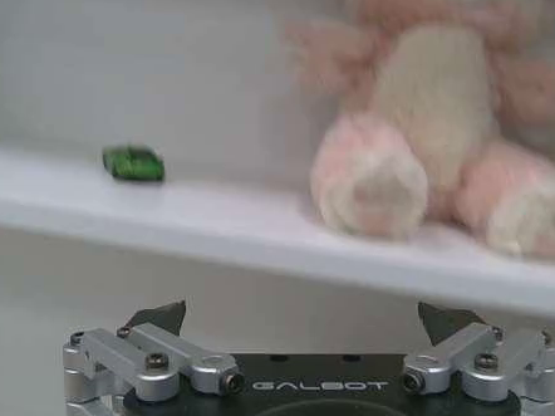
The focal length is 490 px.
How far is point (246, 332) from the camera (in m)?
0.564
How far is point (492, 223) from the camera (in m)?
0.329
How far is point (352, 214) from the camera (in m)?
0.310
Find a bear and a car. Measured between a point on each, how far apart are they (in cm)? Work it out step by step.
Bear: pixel (436, 96), depth ≈ 36.9 cm
Car: pixel (132, 162), depth ≈ 37.8 cm
Difference across the image ≈ 23.6 cm
Depth difference = 37.8 - 36.9 = 0.9 cm
Distance = sqrt(difference across the image^2 + depth difference^2) = sqrt(23.6^2 + 0.9^2) = 23.6 cm
